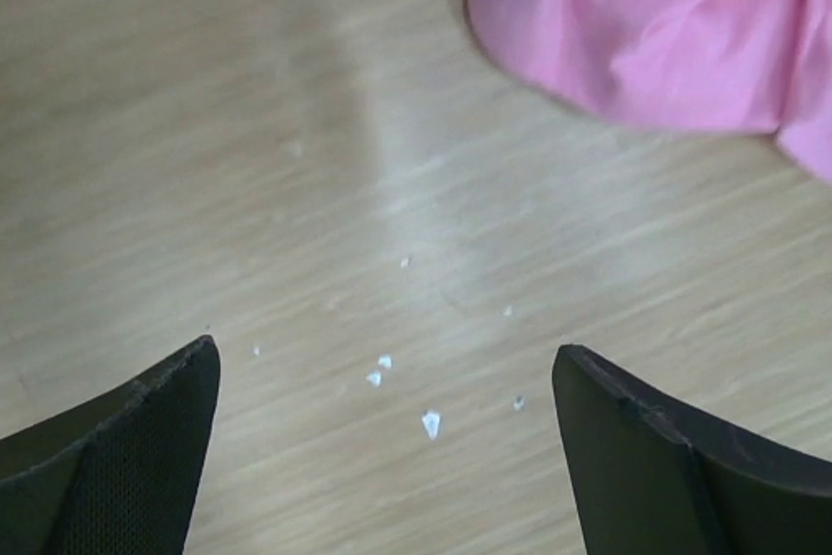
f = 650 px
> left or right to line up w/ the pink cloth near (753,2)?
right
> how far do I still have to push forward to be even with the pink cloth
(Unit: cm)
16.4 centimetres
